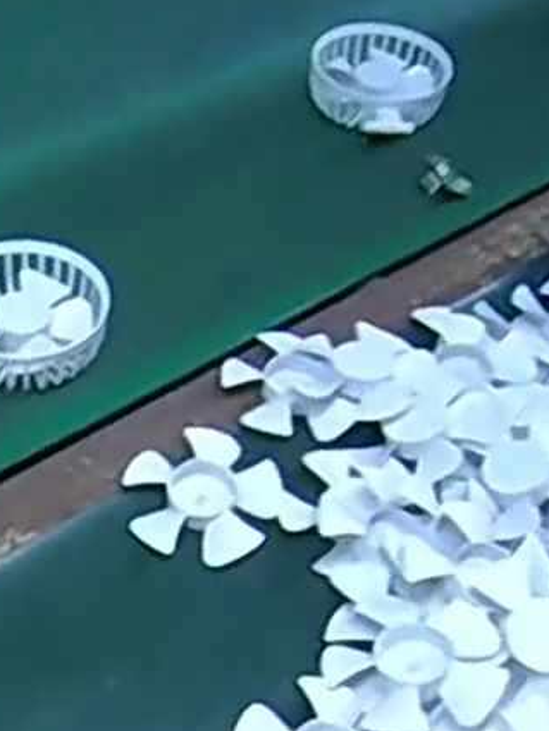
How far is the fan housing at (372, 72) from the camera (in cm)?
86.0
